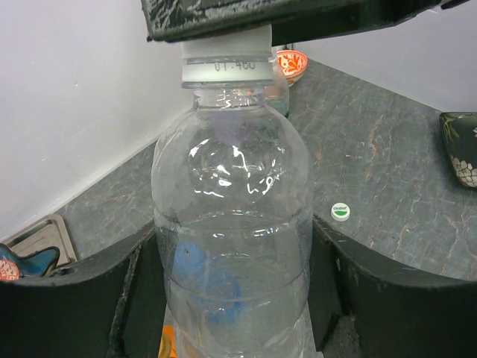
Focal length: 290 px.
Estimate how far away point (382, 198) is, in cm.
53.2
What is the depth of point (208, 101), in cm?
9.3
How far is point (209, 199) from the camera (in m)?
0.085
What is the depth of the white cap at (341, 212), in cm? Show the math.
Real size ≈ 3.2 cm
Opposite edges: (331, 212), (349, 212)
Size in the image = 349 - 331 = 18 px
Distance = focal length × real size / size in the image = 290 × 3.2 / 18 = 51.6 cm
